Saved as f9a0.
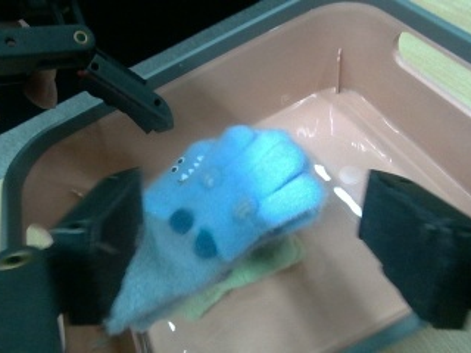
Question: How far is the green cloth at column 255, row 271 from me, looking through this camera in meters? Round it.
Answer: The depth of the green cloth at column 255, row 271 is 0.19 m.

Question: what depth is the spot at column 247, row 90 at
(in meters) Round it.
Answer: The distance between the lens and the spot at column 247, row 90 is 0.25 m.

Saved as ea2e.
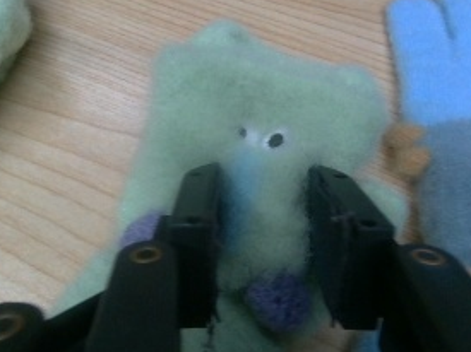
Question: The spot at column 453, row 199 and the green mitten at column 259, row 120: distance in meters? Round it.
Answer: As the crow flies, the spot at column 453, row 199 to the green mitten at column 259, row 120 is 0.06 m.

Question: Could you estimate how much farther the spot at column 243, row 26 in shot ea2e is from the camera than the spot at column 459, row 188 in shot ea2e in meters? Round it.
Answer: Behind the spot at column 459, row 188 in shot ea2e, at a greater camera distance, sits the spot at column 243, row 26 in shot ea2e, by 0.04 m.

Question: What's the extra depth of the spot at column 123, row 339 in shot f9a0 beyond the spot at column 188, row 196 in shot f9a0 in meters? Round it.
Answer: Depth-wise, the spot at column 123, row 339 in shot f9a0 exceeds the spot at column 188, row 196 in shot f9a0 by 0.04 m.

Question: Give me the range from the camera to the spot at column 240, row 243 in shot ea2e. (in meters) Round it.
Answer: The camera sees the spot at column 240, row 243 in shot ea2e at a depth of 0.08 m.

